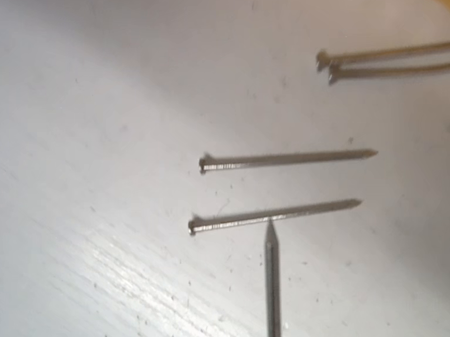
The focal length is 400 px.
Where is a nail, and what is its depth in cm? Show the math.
Position in the image: (219, 222)
Edges: (188, 226), (352, 199)
Apparent size = √((352 − 188)² + (226 − 199)²) = 166 px
Actual size ≈ 7.2 cm
Depth = focal length × actual size / apparent size = 400 × 7.2 / 166 = 17.3 cm
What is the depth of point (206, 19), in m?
0.167
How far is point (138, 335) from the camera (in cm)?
18.4
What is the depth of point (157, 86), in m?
0.172
